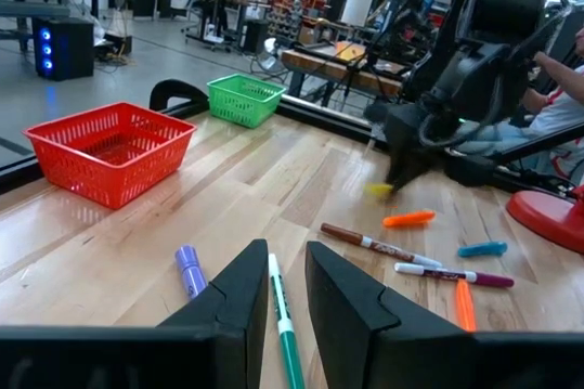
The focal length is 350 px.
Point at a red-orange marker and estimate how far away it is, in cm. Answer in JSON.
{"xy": [422, 217], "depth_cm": 46.6}
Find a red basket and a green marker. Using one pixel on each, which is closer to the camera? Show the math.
Red basket: pixel (111, 150), depth ≈ 44.7 cm
Green marker: pixel (288, 342), depth ≈ 24.8 cm
Comparison: 24.8 < 44.7
Answer: green marker
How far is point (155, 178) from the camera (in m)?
0.394
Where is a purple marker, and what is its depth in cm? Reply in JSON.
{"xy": [185, 255], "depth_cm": 29.7}
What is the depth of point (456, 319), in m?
0.324
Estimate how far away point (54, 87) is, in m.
3.158
